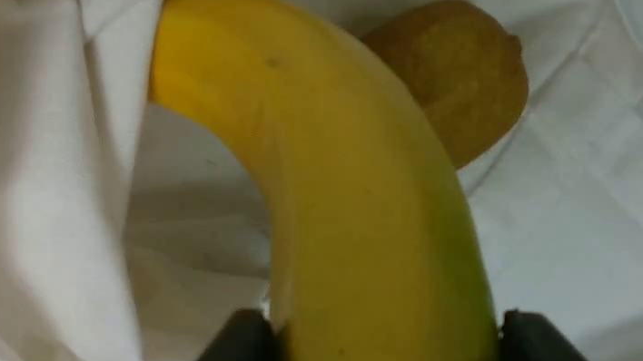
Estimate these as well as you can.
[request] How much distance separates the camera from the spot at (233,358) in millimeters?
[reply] 99
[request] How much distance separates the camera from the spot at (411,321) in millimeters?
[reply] 99
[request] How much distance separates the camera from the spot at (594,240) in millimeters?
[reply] 333
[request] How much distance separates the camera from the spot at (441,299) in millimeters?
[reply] 102
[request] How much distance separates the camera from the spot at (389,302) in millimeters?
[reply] 101
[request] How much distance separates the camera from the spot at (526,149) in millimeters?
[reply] 330
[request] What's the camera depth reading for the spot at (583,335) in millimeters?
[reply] 333
